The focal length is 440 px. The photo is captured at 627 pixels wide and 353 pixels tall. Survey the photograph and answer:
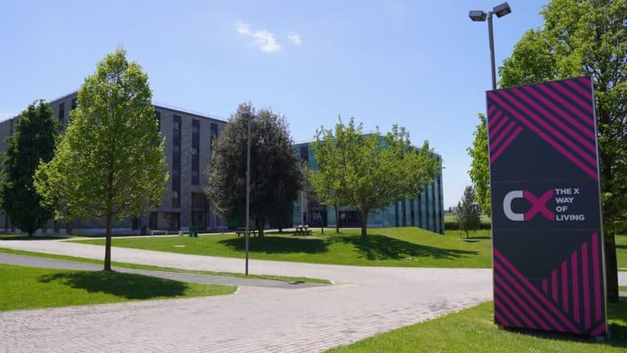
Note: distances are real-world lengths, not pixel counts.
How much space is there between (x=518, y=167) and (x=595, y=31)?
235 inches

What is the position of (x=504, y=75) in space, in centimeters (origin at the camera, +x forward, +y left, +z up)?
(1401, -613, 324)

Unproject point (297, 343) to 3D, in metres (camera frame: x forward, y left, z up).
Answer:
(7.78, 0.28, -2.98)

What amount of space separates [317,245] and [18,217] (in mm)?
32312

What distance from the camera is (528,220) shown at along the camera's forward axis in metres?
9.25

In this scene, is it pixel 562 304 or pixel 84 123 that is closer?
pixel 562 304

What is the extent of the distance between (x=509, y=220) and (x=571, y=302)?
6.46ft

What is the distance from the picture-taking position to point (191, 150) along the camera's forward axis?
212ft

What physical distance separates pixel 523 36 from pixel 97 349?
1498cm

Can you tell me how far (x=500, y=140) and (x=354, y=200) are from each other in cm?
2696

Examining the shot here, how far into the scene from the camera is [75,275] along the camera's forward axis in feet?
54.3

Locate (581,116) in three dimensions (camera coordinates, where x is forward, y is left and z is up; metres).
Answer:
(8.96, -5.52, 1.23)

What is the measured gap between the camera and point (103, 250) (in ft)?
98.8

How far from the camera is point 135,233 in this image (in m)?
54.3

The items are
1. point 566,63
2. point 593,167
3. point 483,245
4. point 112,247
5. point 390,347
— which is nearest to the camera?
point 390,347

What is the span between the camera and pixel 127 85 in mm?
18500

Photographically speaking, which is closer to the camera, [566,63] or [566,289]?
[566,289]

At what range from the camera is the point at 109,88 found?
59.7ft

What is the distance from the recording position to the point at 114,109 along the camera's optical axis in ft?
59.4

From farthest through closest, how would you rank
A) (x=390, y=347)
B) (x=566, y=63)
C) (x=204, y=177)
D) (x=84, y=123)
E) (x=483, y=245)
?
(x=204, y=177), (x=483, y=245), (x=84, y=123), (x=566, y=63), (x=390, y=347)

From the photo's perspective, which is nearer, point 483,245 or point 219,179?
point 219,179

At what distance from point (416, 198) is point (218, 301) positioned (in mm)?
61730

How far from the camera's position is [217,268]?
23.1m
